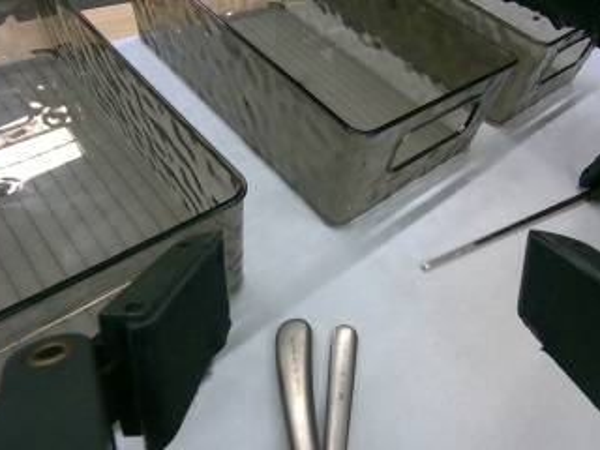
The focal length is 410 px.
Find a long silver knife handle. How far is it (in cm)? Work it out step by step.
Pixel: (295, 334)
Opposite edges: (280, 386), (312, 383)
Size in the image = √((312 − 280)² + (386 − 383)²) = 32 px
Actual size ≈ 1.5 cm
Depth = focal length × actual size / size in the image = 410 × 1.5 / 32 = 19.2 cm
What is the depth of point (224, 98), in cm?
27.5
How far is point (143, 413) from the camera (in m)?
0.07
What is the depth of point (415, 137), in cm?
26.4
